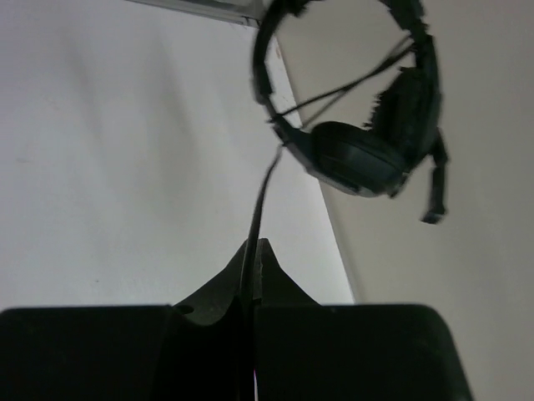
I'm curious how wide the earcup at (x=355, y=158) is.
1.9 in.
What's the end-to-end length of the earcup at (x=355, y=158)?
3.4 in.
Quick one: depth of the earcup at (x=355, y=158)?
10.6 in.
